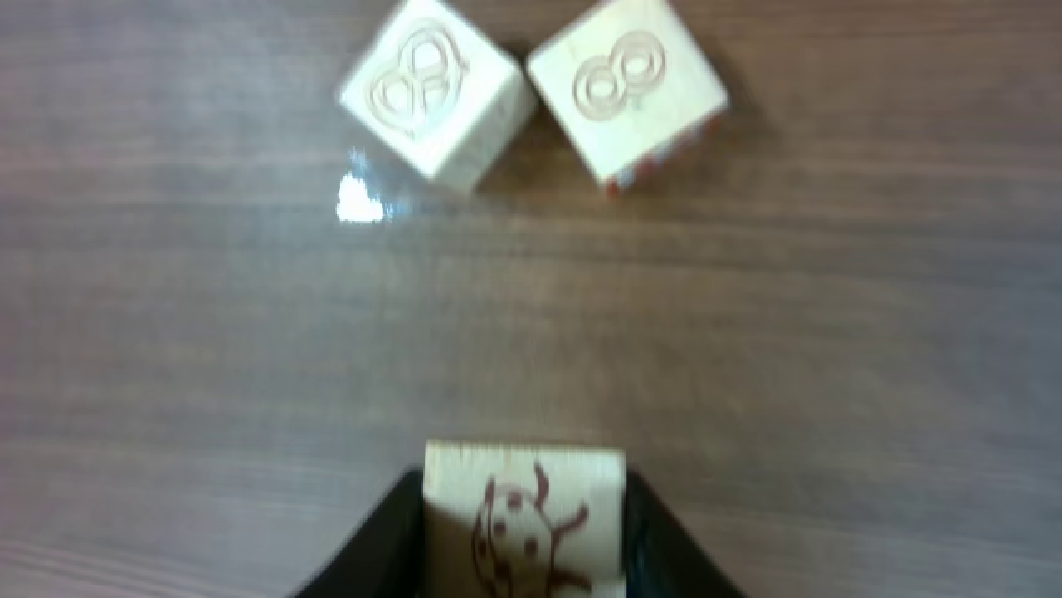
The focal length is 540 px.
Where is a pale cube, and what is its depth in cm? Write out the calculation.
Location: (437, 90)
Edge pixels: (393, 148), (485, 37)
Span in pixels = sqrt((485 - 393)^2 + (148 - 37)^2) = 144 px
Real span: about 3.0 cm
Distance from the camera = focal length * real span / span in pixels = 540 * 3.0 / 144 = 11.2 cm
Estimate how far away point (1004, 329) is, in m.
0.124
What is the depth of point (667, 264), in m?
0.137
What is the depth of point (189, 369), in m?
0.166
